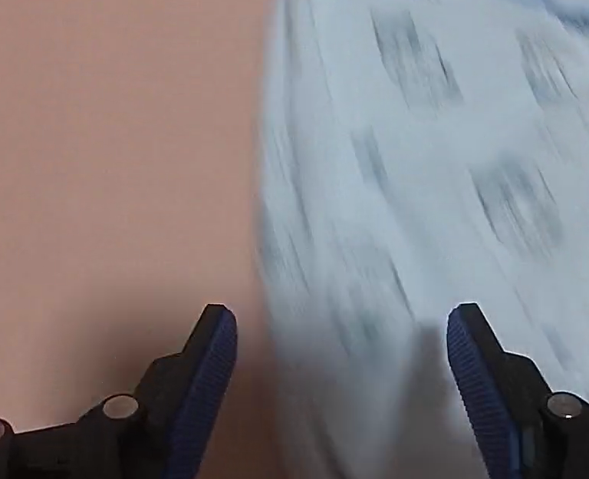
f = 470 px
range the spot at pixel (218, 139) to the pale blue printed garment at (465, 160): 9 cm
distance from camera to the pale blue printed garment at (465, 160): 17 cm
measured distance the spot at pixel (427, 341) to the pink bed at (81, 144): 13 cm
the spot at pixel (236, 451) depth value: 13 cm
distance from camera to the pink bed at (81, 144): 13 cm
